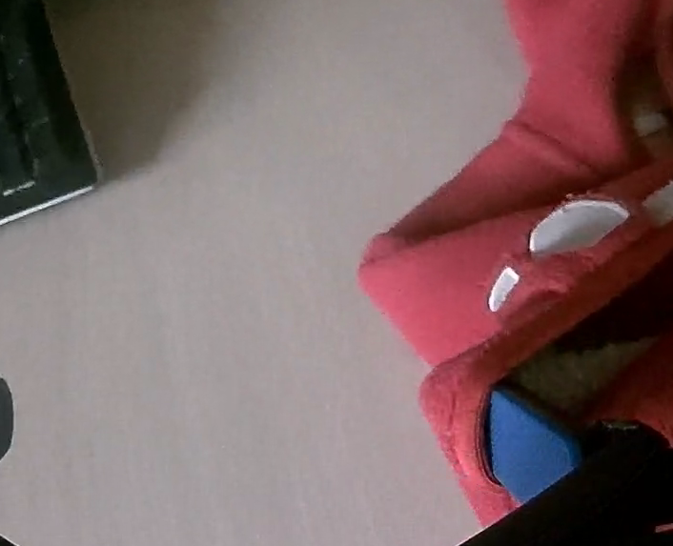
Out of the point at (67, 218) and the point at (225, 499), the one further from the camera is the point at (67, 218).
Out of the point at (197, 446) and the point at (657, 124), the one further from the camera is the point at (657, 124).
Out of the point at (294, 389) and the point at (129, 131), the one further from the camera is the point at (129, 131).
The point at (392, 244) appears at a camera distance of 28.9 centimetres.
